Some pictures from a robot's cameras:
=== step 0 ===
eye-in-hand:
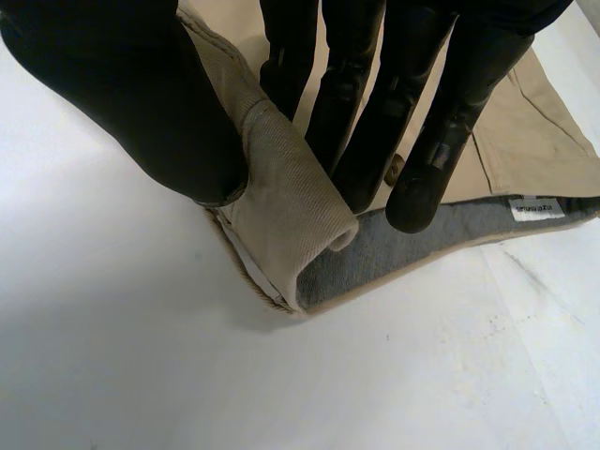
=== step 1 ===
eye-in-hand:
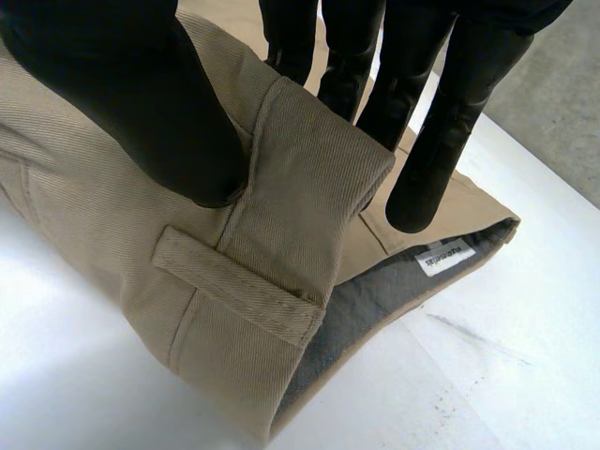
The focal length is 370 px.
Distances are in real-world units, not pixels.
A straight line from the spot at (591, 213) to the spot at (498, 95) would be 24.2 cm long.
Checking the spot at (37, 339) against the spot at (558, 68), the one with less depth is the spot at (37, 339).
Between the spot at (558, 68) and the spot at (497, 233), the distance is 44.9 cm.
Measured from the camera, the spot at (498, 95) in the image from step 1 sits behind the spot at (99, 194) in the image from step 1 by 51.1 cm.
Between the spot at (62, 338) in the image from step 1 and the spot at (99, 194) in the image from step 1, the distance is 6.6 cm.
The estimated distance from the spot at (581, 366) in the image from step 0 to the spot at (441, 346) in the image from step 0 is 12.6 cm.
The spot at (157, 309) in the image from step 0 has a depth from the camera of 14.2 cm.
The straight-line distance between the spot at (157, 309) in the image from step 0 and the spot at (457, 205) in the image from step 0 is 19.4 cm.
